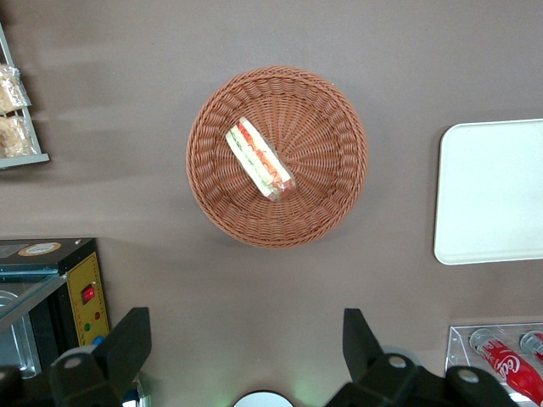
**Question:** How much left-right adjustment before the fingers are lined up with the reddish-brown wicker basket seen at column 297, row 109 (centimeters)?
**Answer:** Right: 5.4 cm.

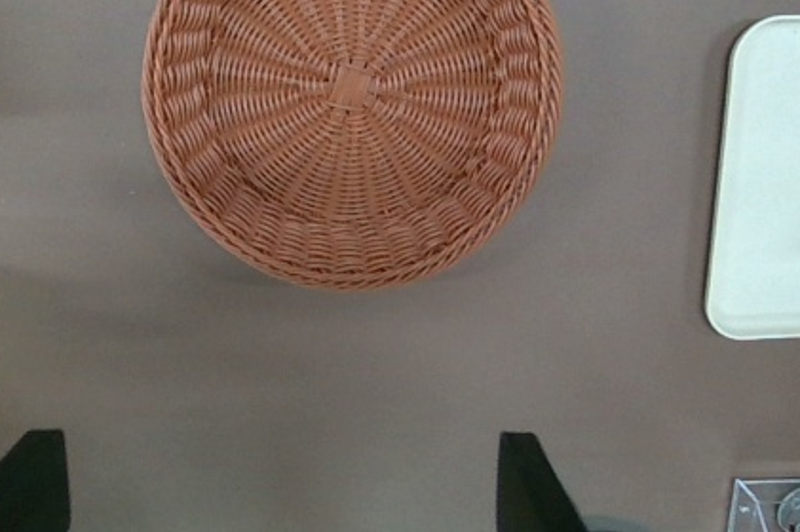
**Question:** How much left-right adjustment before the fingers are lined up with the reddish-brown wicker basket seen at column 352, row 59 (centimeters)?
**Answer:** Right: 2.1 cm.

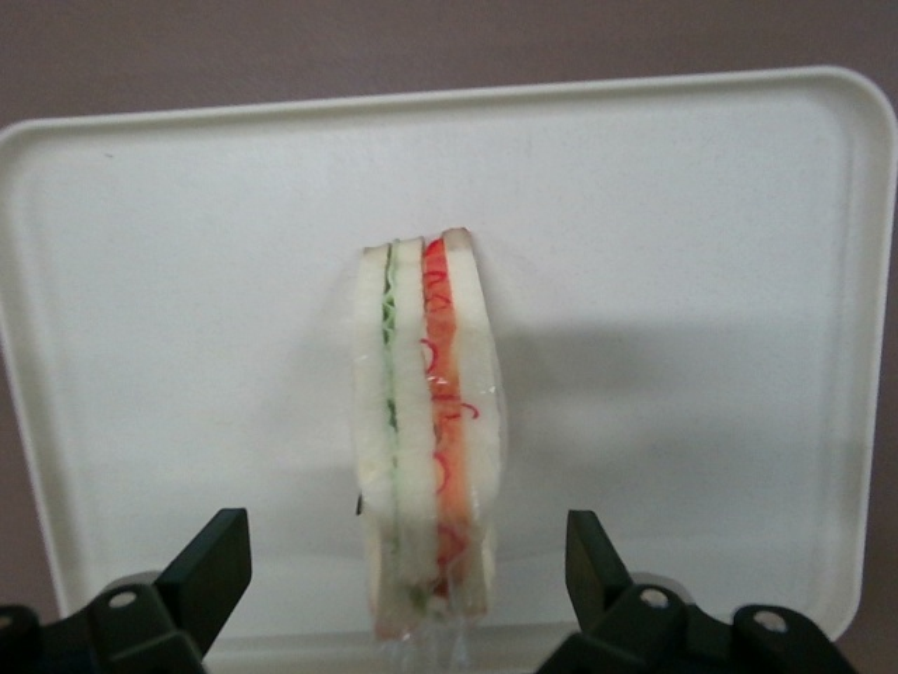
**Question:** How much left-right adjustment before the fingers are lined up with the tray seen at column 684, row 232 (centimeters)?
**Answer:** Right: 11.2 cm.

